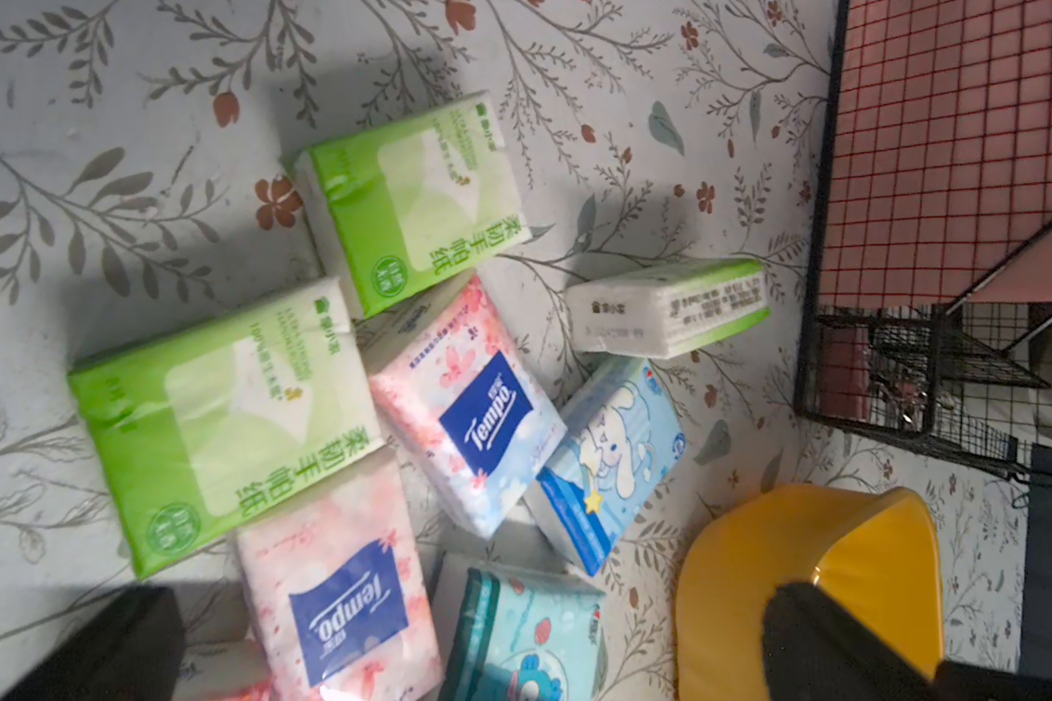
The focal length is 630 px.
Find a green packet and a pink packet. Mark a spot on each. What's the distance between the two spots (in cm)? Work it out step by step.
Green packet: at (230, 411), depth ≈ 16.7 cm
Pink packet: at (329, 558), depth ≈ 18.1 cm
Gap across the image ≈ 4.9 cm
Depth gap = 18.1 - 16.7 = 1.4 cm
Straight-line distance = √(gap across the image² + depth gap²) = √(4.9² + 1.4²) = 5.1 cm
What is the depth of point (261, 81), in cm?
20.3
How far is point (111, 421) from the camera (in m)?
0.152
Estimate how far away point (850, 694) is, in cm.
7.5
